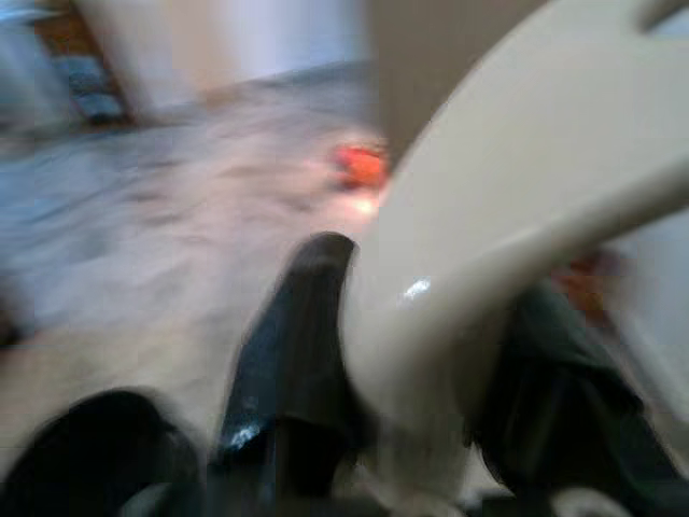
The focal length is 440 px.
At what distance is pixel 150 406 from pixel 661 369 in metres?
0.925

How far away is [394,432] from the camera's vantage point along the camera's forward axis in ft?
0.203

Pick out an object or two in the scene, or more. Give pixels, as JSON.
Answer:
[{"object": "dustpan handle", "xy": [507, 236]}]

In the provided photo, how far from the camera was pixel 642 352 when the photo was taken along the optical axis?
821 millimetres

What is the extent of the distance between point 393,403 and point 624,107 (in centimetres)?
4.6

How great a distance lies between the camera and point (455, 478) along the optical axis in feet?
0.239

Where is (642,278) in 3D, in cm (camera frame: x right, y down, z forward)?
(54.4, 4.1, 80.3)

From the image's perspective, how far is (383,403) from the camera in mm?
58

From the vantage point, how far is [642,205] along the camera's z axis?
49 millimetres

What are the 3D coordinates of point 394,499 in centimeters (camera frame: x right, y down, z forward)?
(0.8, 3.9, 7.1)

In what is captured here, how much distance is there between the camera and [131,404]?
2.643 feet

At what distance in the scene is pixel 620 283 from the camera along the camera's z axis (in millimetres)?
853

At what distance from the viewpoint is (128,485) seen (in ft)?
2.827

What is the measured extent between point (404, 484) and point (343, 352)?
0.027 meters
